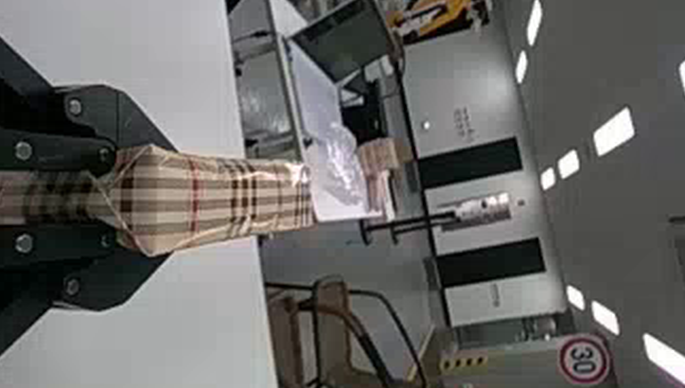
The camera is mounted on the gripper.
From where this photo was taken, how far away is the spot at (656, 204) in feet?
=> roughly 13.4 ft
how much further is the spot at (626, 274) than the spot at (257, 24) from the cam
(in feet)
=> roughly 7.5 ft
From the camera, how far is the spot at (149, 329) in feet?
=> roughly 1.2 ft
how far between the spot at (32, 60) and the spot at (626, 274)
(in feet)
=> roughly 20.5 ft
